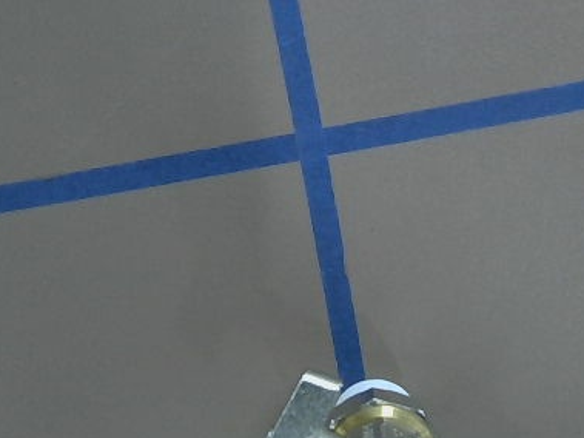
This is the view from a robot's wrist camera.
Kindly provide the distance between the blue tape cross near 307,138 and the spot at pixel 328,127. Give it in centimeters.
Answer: 0.9 cm
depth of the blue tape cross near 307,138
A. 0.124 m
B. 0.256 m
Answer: B.
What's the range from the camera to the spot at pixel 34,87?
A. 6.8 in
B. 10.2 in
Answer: B.
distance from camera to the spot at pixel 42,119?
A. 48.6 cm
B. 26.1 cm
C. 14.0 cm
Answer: B.
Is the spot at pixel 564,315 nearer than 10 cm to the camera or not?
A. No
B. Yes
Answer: A.
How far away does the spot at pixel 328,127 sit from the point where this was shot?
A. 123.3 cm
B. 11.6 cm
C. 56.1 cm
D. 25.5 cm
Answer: D.
